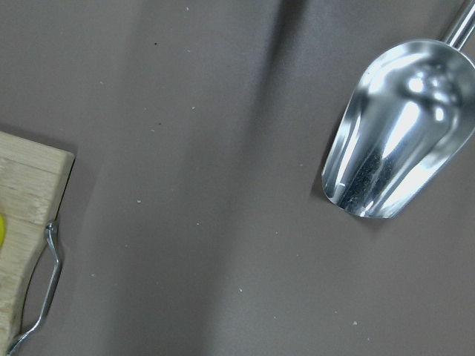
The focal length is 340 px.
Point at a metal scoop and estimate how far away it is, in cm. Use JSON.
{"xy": [393, 133], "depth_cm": 28.0}
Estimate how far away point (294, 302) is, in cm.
29.9
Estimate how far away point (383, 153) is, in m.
0.281
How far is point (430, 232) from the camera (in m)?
0.302
